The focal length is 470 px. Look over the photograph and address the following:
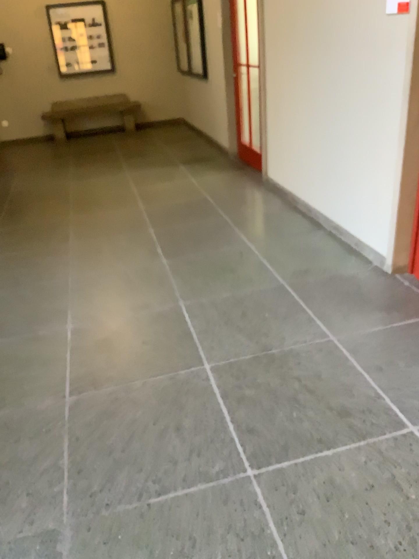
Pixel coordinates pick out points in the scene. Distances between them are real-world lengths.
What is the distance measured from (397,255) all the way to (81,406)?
2096mm

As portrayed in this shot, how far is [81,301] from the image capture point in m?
3.11

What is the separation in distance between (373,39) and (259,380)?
83.6 inches

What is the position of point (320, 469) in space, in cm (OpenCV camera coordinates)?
(42, 74, 177)

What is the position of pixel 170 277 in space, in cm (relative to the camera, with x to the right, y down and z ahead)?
(-27, 3, 332)

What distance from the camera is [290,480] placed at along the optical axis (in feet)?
5.70

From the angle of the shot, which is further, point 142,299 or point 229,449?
point 142,299

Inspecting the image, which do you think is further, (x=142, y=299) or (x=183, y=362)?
(x=142, y=299)

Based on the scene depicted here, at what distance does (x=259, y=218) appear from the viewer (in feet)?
13.8

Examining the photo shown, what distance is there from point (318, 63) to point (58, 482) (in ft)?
10.7

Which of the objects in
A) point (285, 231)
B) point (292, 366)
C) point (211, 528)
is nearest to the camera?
point (211, 528)

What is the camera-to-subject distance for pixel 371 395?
6.88ft

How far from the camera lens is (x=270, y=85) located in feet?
15.1

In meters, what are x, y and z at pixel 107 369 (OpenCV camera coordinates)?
(-0.53, 0.50, 2.44)

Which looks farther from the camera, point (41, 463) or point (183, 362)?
point (183, 362)

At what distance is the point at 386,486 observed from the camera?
169cm

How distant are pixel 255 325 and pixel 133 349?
2.30 ft

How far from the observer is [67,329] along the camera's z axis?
2811mm

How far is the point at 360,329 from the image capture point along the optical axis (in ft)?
8.38

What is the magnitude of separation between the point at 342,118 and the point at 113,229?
216 cm

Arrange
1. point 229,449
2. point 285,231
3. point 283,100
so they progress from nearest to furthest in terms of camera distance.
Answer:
1. point 229,449
2. point 285,231
3. point 283,100

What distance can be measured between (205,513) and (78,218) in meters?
3.51

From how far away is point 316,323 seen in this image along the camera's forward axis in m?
2.65
